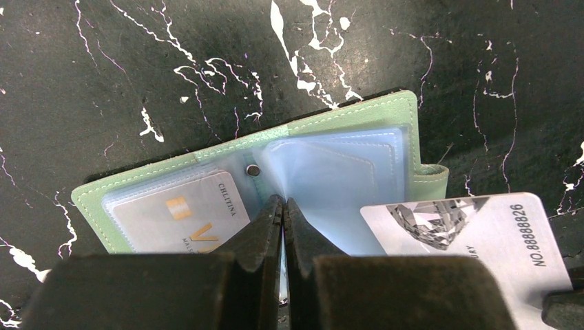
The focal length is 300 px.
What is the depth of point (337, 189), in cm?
13.8
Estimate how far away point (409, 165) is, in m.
0.14
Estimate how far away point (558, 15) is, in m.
0.13
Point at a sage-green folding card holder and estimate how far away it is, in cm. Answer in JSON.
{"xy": [388, 111], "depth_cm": 13.4}
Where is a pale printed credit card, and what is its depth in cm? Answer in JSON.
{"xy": [181, 219], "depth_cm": 13.8}
